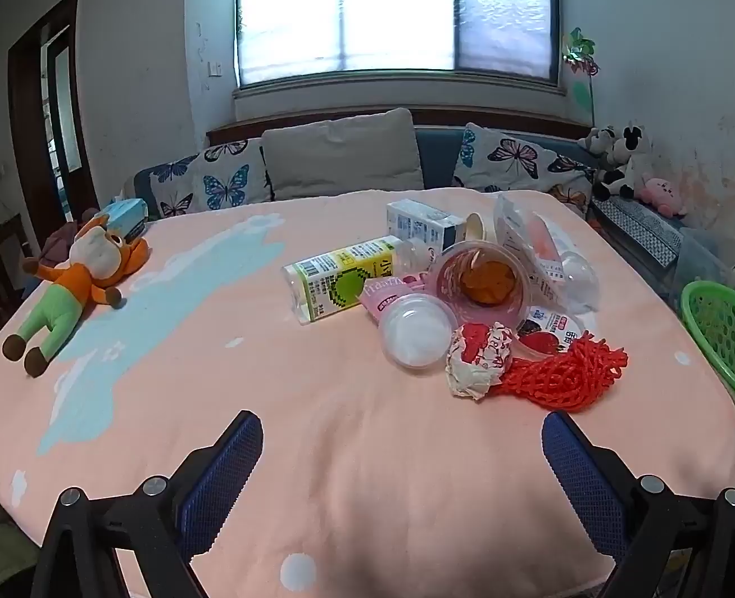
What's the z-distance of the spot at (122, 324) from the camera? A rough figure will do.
38 centimetres
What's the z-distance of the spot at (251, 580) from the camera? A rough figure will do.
15 centimetres
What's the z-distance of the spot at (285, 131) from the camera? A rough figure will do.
124 centimetres
